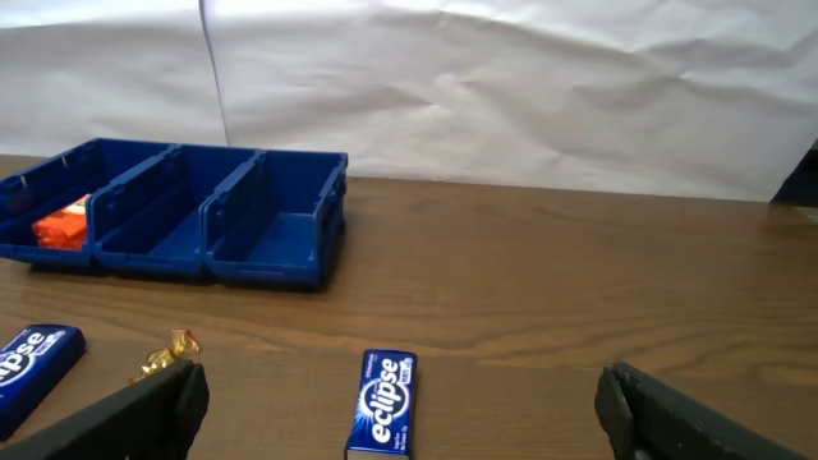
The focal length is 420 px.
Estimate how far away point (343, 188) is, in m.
0.448
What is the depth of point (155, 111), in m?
0.583
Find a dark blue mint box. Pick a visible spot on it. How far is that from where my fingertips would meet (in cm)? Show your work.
Where the fingertips would meet: at (407, 362), depth ≈ 9.9 cm
Dark blue mint box: at (385, 408), depth ≈ 25.7 cm
Ahead = object depth − fingertip depth = 25.7 − 9.9 = 15.8 cm
Right of the fingertips ≈ -1.3 cm
Down from the fingertips ≈ 7.7 cm
Distance = √(ahead² + right² + down²) = √(15.8² + (-1.3)² + 7.7²) = 17.6 cm
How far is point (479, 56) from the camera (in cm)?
52.4
